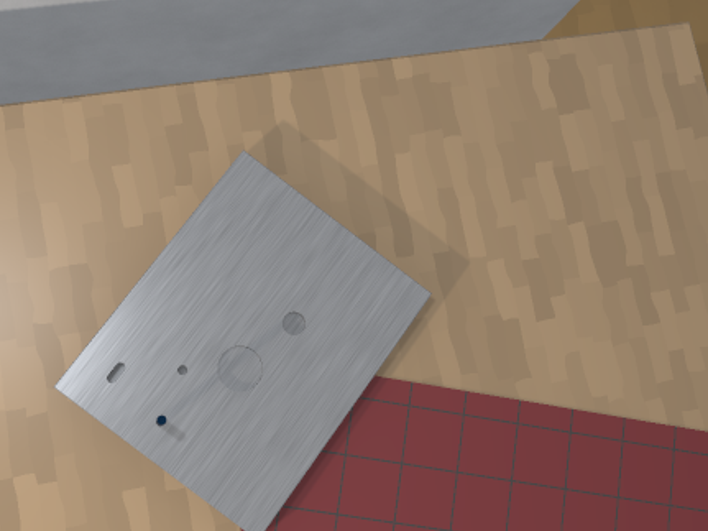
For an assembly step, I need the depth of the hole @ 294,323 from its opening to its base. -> 0.3 cm.
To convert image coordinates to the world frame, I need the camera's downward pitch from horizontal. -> 74 degrees.
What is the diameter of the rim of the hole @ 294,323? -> 1.2 cm.
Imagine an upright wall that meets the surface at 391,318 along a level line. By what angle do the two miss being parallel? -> 90 degrees.
